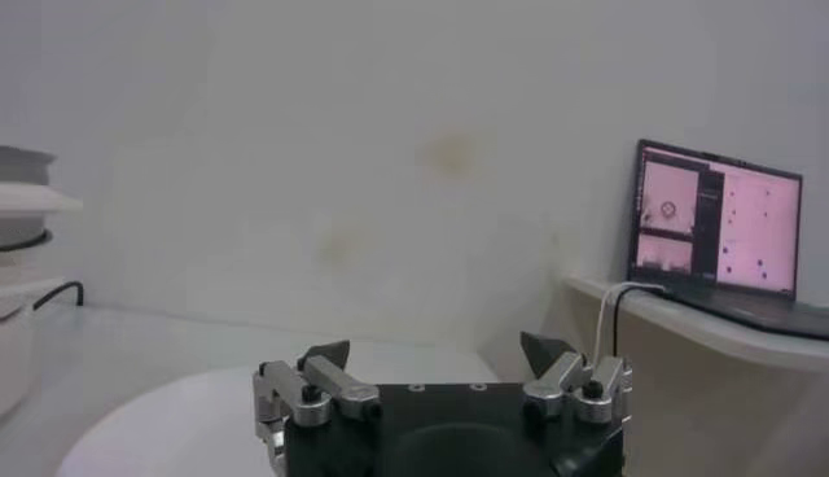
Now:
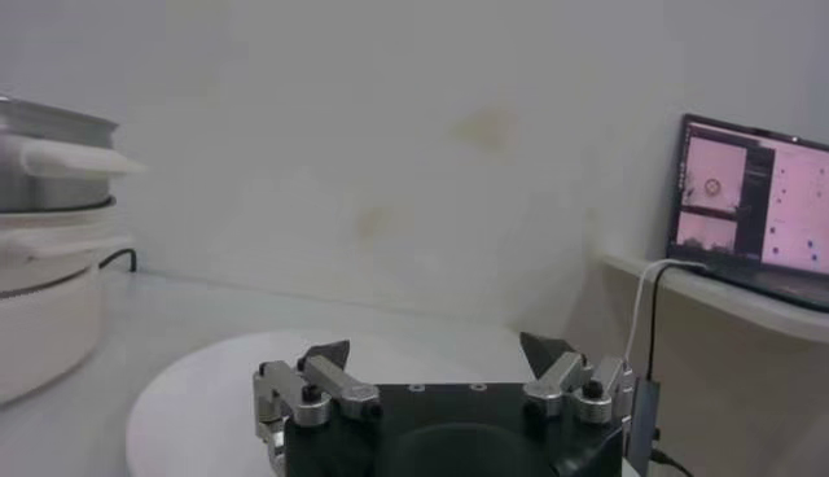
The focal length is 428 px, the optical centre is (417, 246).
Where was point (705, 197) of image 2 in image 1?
[661, 219]
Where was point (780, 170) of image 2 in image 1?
[730, 192]
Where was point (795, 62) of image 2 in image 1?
[738, 92]
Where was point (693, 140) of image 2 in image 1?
[649, 165]
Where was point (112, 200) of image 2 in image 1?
[47, 236]
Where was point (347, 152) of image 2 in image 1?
[309, 178]
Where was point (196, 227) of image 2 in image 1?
[150, 256]
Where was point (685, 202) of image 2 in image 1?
[643, 225]
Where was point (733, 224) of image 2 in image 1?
[689, 245]
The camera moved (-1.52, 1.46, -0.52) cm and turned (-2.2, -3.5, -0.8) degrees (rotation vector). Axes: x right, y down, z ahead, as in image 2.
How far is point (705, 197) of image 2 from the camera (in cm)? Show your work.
Same point in image 1: (661, 219)
Lens distortion: small
Without the rotation = (661, 219) rotated by (2.2, 3.5, 0.8) degrees = (698, 205)
Shift in y = 205 - 197 = 8 px, too small to triangulate
Depth by eye ~ 72.2 cm
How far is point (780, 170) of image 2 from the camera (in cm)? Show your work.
Same point in image 1: (730, 192)
Lens distortion: small
Without the rotation = (730, 192) rotated by (2.2, 3.5, 0.8) degrees = (775, 177)
Shift in y = 177 - 170 = 7 px, too small to triangulate
Depth by eye ~ 74.2 cm
